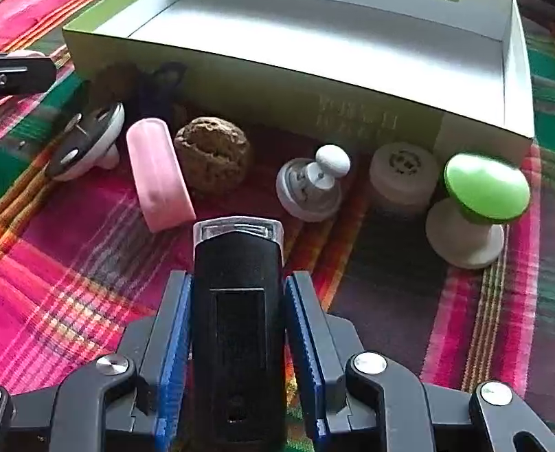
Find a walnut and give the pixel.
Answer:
[213, 153]

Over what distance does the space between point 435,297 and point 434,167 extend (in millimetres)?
49

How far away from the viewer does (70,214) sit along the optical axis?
0.547 ft

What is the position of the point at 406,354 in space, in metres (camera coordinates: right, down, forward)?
(0.043, 0.043, 0.131)

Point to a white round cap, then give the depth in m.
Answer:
[402,167], 0.154 m

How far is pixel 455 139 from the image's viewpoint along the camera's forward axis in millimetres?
151

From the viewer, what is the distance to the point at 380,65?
0.22 meters

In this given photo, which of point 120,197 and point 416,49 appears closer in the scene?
point 120,197

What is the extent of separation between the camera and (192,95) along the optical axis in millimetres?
194

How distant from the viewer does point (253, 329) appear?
0.345 ft

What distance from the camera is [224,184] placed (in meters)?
0.16

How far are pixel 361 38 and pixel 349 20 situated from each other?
24 millimetres

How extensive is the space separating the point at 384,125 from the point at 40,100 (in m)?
0.20

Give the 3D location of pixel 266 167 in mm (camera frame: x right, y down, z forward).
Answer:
(-5, -25, 179)

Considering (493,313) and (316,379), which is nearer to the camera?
(316,379)

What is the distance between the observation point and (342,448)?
7.1 centimetres

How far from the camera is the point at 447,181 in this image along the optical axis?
136 millimetres

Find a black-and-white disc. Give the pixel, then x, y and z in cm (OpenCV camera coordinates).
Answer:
(91, 143), at (-7.7, -3.3, 16.0)

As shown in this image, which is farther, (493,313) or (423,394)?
(493,313)

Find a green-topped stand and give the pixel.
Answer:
(481, 208)

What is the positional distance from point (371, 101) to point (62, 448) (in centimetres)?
14.9
